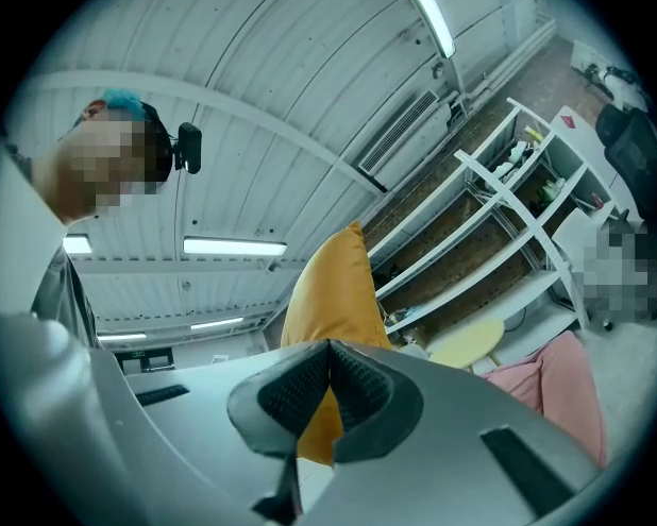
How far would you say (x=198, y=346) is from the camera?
12.394 feet

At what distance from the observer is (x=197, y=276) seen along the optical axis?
2.33 m

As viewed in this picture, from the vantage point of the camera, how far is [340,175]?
6.812ft

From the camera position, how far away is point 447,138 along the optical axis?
63.75 inches

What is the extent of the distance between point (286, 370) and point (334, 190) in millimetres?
2463

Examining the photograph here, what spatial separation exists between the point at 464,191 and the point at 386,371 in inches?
99.42

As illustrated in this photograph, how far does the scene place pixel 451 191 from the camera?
1499 millimetres

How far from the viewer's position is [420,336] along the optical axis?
169.2cm

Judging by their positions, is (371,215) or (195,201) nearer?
(195,201)

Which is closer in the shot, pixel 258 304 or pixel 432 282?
pixel 432 282

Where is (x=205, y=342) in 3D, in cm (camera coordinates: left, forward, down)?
(380.6, 399.5, 246.4)

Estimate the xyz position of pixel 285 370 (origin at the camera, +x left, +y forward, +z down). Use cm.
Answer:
(2.2, 7.1, 5.4)

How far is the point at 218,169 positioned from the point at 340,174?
1.51 meters

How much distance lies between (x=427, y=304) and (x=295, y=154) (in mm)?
2187

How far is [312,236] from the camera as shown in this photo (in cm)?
294.9

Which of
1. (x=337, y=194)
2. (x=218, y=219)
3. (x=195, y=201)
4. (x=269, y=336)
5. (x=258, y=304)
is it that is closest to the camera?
(x=195, y=201)

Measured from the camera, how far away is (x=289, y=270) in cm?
319.5

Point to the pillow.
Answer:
(332,292)
